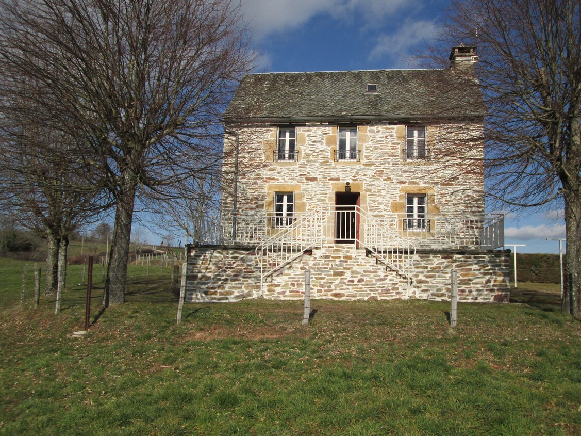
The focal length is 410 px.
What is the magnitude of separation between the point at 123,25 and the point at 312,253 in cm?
713

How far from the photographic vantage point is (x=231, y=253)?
38.9ft

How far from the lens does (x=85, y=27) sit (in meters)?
8.68

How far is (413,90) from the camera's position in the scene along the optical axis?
16345 millimetres

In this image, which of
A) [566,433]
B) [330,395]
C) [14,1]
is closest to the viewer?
[566,433]

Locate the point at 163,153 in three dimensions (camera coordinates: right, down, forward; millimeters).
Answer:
(-2983, -1510, 9788)

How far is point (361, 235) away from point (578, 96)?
246 inches

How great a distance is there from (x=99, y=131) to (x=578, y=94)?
32.6ft

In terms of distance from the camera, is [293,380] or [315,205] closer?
[293,380]

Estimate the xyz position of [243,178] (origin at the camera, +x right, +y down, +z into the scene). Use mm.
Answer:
(-1666, -1413, 14815)

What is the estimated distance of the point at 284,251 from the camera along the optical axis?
12.3 m

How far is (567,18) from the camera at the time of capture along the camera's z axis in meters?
8.46

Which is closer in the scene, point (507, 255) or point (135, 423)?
point (135, 423)

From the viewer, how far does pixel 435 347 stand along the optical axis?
6.84 meters

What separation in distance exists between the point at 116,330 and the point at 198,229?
15.5 ft

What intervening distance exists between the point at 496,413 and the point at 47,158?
8927 mm

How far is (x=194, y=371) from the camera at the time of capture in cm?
610

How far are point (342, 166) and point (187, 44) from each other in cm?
730

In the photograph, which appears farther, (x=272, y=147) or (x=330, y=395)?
(x=272, y=147)

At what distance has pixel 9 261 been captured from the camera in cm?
3235

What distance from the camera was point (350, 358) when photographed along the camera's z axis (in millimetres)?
6413

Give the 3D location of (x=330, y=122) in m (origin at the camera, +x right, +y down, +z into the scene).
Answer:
(1.50, -3.56, 15.43)

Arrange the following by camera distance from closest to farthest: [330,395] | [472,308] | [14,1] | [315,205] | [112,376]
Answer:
[330,395]
[112,376]
[14,1]
[472,308]
[315,205]
